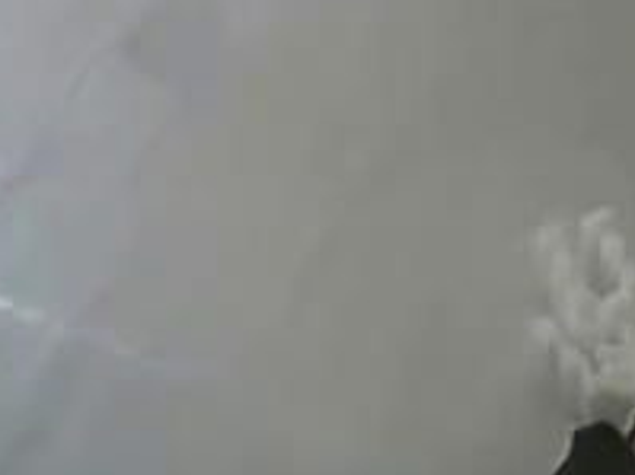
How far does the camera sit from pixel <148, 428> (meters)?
Pixel <148, 428> sits about 0.127m away.

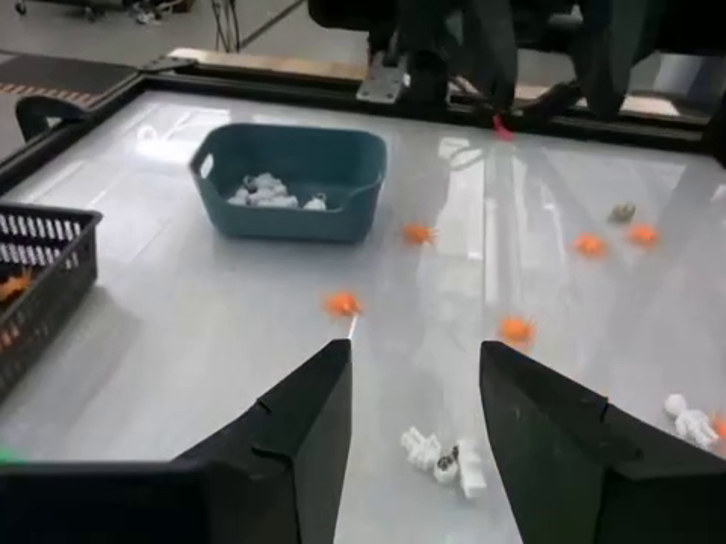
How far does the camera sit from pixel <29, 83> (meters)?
Pixel <29, 83> sits about 2.712m away.

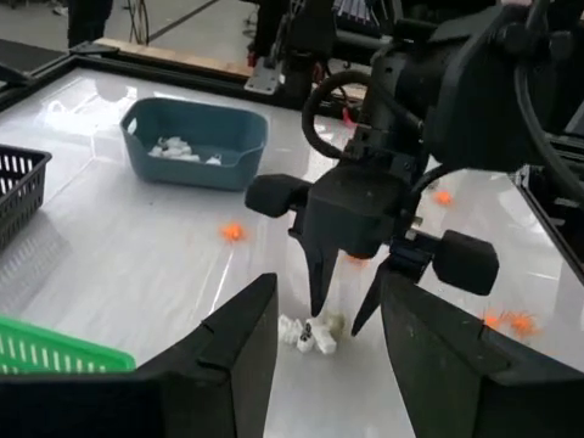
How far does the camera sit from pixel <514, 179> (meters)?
Pixel <514, 179> sits about 0.602m away.

